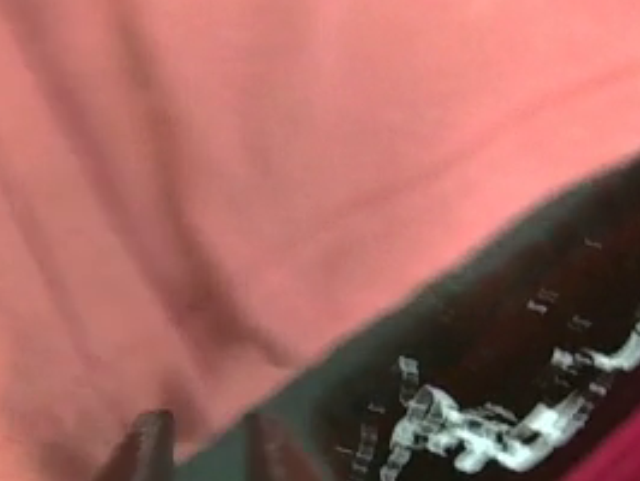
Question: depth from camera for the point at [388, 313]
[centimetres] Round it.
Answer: 19 cm

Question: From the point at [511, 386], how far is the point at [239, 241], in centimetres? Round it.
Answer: 10 cm

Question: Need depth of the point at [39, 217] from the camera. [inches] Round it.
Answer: 5 in

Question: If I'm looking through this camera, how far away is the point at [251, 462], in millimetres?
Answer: 123 mm

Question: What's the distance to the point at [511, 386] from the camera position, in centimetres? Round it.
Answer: 23 cm

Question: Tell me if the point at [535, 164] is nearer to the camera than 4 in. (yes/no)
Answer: no

